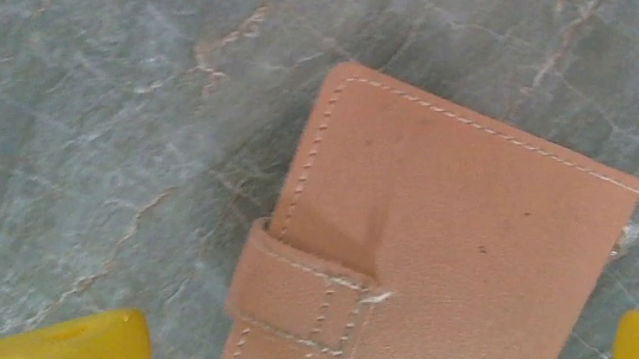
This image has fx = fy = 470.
the tan leather card holder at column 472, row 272 vertical misalignment, end effector frame: up 0.3 centimeters
the tan leather card holder side relative to gripper (left/right): right
forward gap from the fingertips along the gripper's pointing direction to the tan leather card holder: 1.6 centimeters
